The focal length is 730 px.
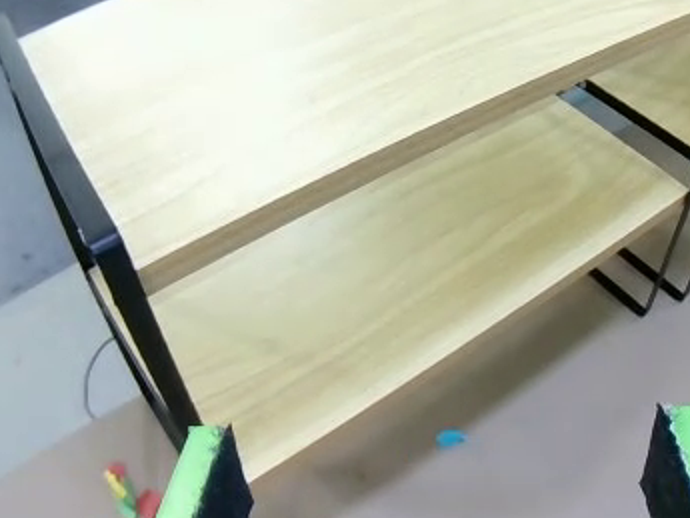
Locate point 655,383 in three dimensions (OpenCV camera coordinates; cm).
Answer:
(26.3, 10.8, 57.6)

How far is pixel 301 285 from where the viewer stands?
46.9 centimetres

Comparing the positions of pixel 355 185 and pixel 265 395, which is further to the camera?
pixel 265 395

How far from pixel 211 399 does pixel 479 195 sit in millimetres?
238

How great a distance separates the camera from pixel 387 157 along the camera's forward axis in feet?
0.908

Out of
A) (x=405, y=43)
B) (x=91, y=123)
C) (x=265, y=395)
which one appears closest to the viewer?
(x=91, y=123)

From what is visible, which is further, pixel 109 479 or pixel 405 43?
pixel 109 479

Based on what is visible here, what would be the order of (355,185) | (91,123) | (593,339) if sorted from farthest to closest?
(593,339)
(91,123)
(355,185)

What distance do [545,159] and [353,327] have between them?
210mm

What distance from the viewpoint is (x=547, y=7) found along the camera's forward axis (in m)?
0.344

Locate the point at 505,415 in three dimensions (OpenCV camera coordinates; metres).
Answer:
(0.128, 0.127, 0.569)

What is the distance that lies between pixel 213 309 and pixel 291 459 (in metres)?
0.118

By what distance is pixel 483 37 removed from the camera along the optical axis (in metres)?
0.324

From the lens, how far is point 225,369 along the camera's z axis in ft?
1.402

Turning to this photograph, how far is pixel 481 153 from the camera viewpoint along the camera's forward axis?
1.785 ft

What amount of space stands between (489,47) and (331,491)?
0.359 m

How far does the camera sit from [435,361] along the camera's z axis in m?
0.424

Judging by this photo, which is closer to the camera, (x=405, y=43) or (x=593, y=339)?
(x=405, y=43)

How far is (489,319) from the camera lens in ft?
1.451

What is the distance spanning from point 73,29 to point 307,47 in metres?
0.131

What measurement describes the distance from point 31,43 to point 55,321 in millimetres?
1524

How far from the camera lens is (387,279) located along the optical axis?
0.468 m

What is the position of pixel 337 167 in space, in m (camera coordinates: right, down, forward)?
(-0.003, -0.034, 0.268)
